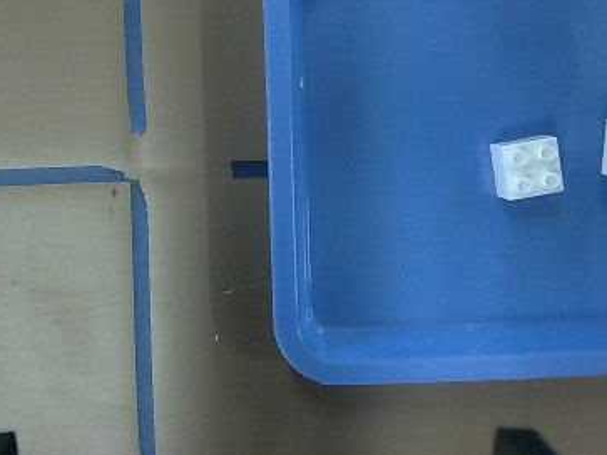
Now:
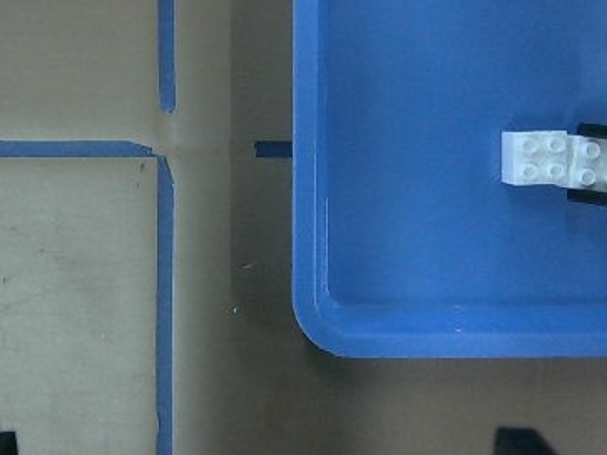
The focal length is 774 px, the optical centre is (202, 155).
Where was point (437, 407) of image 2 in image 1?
[431, 431]
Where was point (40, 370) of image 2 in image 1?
[17, 406]
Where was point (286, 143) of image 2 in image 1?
[262, 162]
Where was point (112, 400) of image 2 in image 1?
[93, 435]
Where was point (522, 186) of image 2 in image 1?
[517, 200]
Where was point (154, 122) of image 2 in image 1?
[125, 146]
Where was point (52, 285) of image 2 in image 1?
[26, 318]
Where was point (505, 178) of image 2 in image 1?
[499, 191]
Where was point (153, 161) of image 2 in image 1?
[125, 186]
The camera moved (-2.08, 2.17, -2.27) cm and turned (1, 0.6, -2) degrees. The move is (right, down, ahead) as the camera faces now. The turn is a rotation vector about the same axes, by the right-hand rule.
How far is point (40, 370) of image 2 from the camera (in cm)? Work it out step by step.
Same point in image 1: (17, 406)
Lens distortion: small
Corrected for the turn = (17, 406) rotated by (-1, -0.6, 2) degrees = (-2, 415)
Shift in y = 415 - 370 = 45 px
Pixels from centre = 415 - 155 = 260 px
Depth = (focal length * move down - pixels from centre * move ahead) / shift = (774 * 2.17 - 260 * (-2.27)) / 45 = (1679.58 - (-590.2)) / 45 = 2269.78 / 45 = 50.4 cm
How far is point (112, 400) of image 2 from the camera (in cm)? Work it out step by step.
Same point in image 1: (93, 435)
Lens distortion: small
Corrected for the turn = (93, 435) rotated by (-1, -0.6, 2) degrees = (74, 447)
Shift in y = 447 - 400 = 47 px
Pixels from centre = 447 - 155 = 292 px
Depth = (focal length * move down - pixels from centre * move ahead) / shift = (774 * 2.17 - 292 * (-2.27)) / 47 = (1679.58 - (-662.84)) / 47 = 2342.42 / 47 = 49.8 cm
